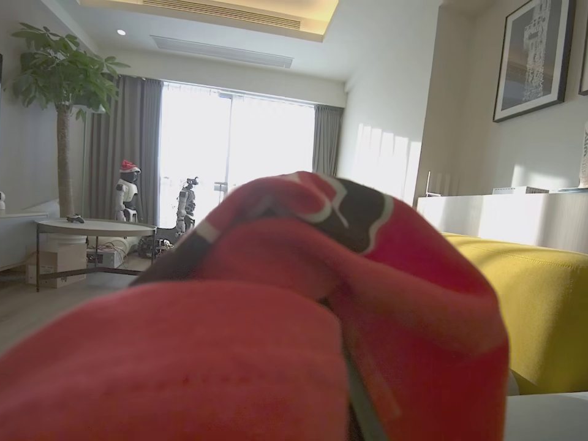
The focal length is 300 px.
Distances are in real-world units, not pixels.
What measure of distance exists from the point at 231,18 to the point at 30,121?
207.7 centimetres

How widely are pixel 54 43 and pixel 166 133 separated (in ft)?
5.112

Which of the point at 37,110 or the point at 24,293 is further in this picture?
the point at 37,110

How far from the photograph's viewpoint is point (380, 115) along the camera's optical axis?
2851mm

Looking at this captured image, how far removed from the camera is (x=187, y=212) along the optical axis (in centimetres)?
339.1

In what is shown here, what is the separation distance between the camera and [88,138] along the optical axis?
337.9 cm

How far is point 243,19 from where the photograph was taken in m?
3.049

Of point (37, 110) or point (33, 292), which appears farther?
point (37, 110)

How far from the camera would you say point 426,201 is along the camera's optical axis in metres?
1.942

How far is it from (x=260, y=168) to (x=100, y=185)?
189.9 centimetres

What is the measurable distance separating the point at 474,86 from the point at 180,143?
3218 millimetres

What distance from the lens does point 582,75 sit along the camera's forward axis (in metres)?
1.364

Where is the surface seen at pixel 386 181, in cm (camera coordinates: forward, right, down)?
(255.1, 76.2, -31.8)

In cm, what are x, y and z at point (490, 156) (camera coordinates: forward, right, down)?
(182.2, 116.0, -37.6)

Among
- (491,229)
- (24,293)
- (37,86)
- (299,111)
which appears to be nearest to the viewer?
(491,229)

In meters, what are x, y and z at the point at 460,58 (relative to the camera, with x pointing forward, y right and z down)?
(2.134, 1.157, -1.127)

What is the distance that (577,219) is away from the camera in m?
0.976

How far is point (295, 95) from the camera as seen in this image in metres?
3.905

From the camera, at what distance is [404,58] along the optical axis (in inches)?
99.60

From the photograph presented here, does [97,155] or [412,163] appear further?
[97,155]

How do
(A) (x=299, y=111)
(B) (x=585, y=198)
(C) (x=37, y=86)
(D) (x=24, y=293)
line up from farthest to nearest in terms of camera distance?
1. (A) (x=299, y=111)
2. (C) (x=37, y=86)
3. (D) (x=24, y=293)
4. (B) (x=585, y=198)

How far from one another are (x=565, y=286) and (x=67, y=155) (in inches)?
129.97

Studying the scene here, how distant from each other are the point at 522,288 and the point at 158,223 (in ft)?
12.012
